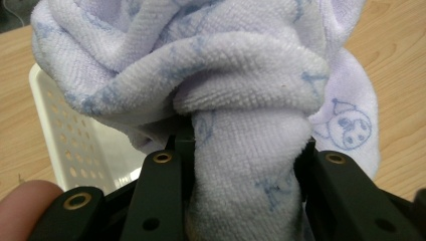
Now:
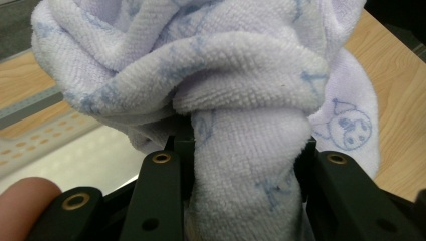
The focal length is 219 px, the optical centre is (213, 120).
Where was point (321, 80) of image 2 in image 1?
moved
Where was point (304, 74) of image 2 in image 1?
moved
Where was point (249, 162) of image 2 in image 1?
moved
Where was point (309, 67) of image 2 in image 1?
moved
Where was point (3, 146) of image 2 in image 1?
hidden
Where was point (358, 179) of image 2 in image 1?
on the gripper
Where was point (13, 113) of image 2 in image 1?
hidden
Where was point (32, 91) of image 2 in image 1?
hidden
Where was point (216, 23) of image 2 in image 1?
moved
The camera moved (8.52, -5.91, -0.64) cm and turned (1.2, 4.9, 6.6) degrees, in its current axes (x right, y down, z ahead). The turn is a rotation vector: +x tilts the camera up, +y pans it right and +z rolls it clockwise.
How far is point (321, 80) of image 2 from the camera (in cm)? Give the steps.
Match in image 1: it moved, so can't triangulate
Estimated depth ≈ 7.0 cm
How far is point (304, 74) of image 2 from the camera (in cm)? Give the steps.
Match in image 1: it moved, so can't triangulate
Estimated depth ≈ 6.7 cm
